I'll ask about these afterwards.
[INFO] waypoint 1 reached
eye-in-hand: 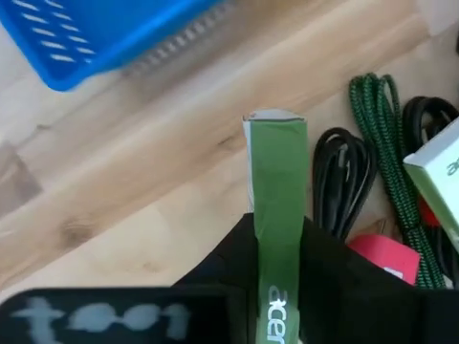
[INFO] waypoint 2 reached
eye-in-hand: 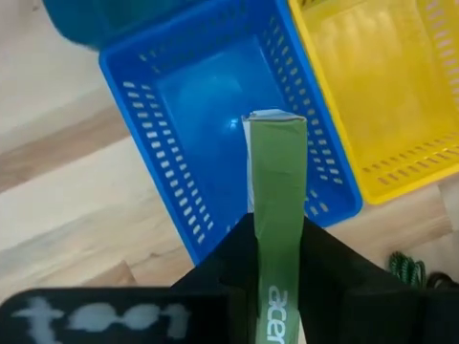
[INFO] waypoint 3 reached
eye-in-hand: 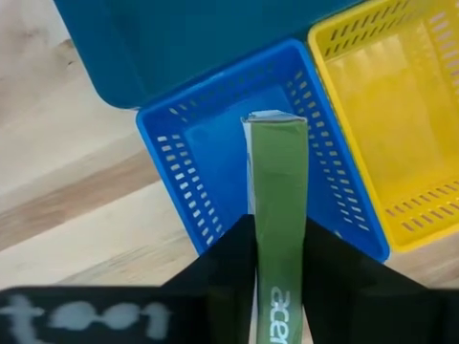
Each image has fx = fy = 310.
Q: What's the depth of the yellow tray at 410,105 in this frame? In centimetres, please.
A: 23.5 centimeters
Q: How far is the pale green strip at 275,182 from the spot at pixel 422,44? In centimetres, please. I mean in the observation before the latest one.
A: 22.2 centimeters
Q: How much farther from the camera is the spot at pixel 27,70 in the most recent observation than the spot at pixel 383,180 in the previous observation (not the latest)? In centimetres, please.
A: 6.0 centimeters
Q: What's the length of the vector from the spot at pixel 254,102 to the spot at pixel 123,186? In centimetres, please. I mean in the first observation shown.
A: 10.3 centimeters
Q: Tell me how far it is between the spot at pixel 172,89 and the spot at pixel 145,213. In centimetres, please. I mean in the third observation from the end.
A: 8.5 centimeters
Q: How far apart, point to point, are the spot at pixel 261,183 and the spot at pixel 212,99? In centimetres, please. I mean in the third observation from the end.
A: 12.8 centimeters
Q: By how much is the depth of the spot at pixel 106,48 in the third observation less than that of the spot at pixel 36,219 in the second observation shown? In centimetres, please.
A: 4.5 centimeters
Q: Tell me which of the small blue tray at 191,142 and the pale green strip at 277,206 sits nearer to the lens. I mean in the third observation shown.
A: The pale green strip
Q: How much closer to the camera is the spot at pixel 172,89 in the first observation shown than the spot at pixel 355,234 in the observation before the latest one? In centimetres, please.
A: 5.3 centimeters
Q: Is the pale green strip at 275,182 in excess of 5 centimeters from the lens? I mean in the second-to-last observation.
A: Yes
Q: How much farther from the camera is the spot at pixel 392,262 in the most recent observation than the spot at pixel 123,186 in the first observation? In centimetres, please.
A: 4.0 centimeters
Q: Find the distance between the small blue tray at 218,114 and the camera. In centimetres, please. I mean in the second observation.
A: 24.4 centimeters
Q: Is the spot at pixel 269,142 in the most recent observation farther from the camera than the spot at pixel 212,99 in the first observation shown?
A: No
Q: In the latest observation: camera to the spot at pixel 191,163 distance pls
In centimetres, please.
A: 24.5 centimeters
